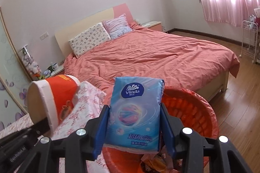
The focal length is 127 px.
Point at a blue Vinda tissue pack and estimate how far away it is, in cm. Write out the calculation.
Location: (135, 112)
Edge pixels: (109, 111), (160, 117)
Size in the image = sqrt((160 - 109)**2 + (117 - 111)**2) = 51 px
Real size ~ 4.5 cm
Depth = focal length * real size / size in the image = 127 * 4.5 / 51 = 11.2 cm
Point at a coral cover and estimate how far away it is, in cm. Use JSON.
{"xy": [156, 54], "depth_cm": 113.7}
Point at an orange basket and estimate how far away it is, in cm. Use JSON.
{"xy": [195, 114], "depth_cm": 31.8}
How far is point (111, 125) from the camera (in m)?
0.10
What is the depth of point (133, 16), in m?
2.46
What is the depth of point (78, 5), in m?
1.90
